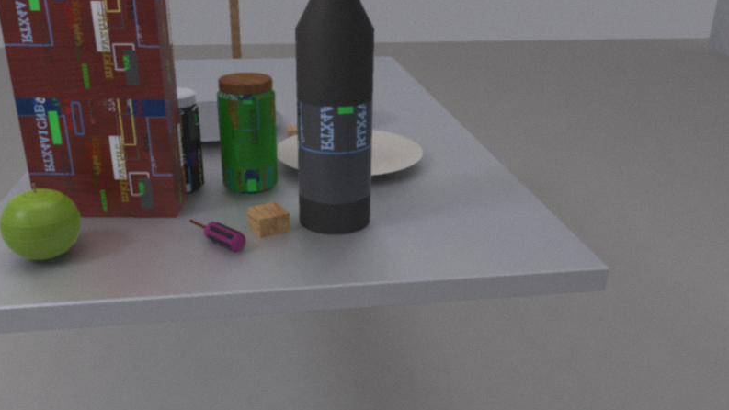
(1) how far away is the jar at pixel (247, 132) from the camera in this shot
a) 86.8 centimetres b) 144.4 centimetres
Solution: a) 86.8 centimetres
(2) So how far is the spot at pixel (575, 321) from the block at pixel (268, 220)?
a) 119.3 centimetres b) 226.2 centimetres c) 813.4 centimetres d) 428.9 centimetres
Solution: a) 119.3 centimetres
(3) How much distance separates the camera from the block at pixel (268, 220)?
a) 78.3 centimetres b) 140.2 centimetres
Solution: a) 78.3 centimetres
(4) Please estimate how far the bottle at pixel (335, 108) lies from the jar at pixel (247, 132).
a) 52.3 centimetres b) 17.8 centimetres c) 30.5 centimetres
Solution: b) 17.8 centimetres
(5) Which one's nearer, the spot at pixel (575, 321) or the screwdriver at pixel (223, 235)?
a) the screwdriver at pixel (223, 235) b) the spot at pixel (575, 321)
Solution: a) the screwdriver at pixel (223, 235)
